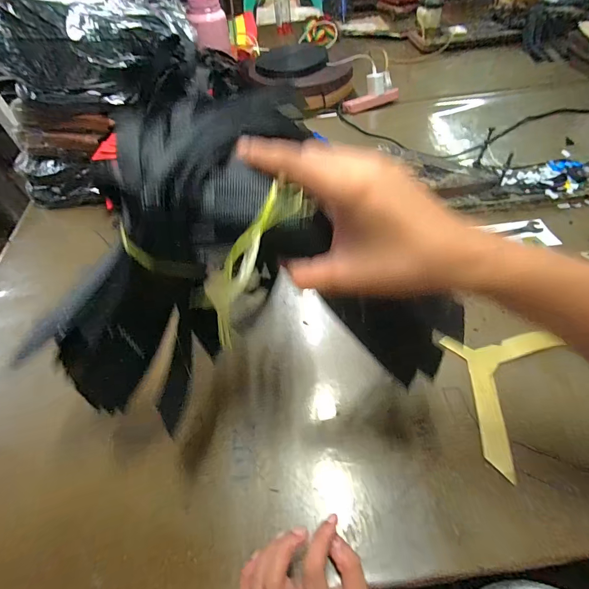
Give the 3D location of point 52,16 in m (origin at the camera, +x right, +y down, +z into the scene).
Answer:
(-0.355, -0.411, 0.508)

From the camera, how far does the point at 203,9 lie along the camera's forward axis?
31.51 inches

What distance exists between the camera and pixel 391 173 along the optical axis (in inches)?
7.43

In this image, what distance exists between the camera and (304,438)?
0.397m

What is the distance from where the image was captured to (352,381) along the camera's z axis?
16.68 inches

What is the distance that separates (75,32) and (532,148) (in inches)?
33.41

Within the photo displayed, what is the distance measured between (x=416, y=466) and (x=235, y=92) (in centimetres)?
55.0

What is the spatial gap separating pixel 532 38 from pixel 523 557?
1.418 meters

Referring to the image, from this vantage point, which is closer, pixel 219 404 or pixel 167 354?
pixel 167 354

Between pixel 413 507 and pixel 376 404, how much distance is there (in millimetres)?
104

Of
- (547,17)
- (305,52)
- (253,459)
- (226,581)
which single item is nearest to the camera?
(226,581)

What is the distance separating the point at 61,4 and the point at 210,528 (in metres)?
0.734

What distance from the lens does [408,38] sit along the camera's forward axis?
1177 mm

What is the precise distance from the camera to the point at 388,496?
36.2cm

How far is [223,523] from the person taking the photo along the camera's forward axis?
0.359 m

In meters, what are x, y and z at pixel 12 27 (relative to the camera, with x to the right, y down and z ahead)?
(-0.407, -0.386, 0.500)

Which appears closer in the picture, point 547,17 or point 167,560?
point 167,560

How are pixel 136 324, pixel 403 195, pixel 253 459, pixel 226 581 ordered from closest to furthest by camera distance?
1. pixel 403 195
2. pixel 136 324
3. pixel 226 581
4. pixel 253 459

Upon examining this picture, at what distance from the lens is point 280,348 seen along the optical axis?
1.540 feet

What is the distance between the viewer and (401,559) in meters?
0.333

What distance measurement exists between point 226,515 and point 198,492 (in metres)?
0.040

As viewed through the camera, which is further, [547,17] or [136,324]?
[547,17]

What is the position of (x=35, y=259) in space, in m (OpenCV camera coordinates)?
(-0.504, -0.070, 0.688)
